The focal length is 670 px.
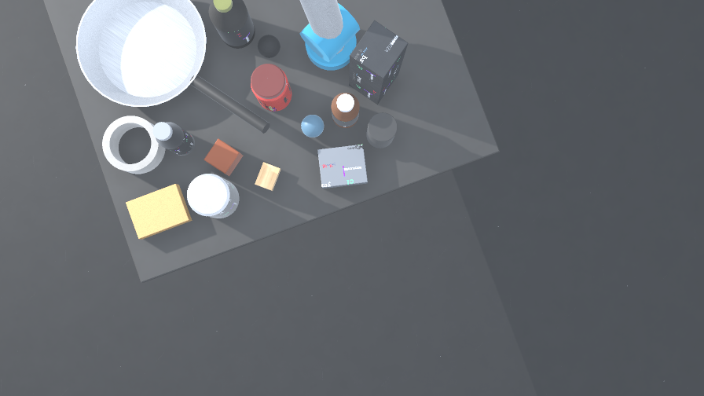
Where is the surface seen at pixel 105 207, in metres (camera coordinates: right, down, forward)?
(-0.716, 0.029, 1.934)

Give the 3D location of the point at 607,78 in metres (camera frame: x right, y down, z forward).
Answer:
(0.759, -0.353, 1.973)

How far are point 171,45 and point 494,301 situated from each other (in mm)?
1164

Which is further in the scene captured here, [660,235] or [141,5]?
[660,235]

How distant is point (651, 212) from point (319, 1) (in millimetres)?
1355

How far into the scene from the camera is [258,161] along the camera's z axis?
1.260 m

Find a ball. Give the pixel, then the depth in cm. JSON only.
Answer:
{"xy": [312, 126], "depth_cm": 122.3}

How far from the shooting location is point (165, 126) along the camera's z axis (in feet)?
3.662

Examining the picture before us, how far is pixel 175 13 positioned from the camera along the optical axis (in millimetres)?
1273

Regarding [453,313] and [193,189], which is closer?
[193,189]

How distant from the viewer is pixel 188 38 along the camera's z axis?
1270 mm

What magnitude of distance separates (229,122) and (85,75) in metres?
0.272

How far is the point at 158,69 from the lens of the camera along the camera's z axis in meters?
1.266

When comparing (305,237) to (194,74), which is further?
(305,237)

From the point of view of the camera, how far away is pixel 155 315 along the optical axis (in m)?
1.914

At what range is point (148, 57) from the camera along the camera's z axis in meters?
1.267

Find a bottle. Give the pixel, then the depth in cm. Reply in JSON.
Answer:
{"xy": [174, 138], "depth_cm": 114.2}

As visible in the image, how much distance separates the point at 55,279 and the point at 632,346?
1676 mm

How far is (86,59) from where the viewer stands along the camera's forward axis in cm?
123.9
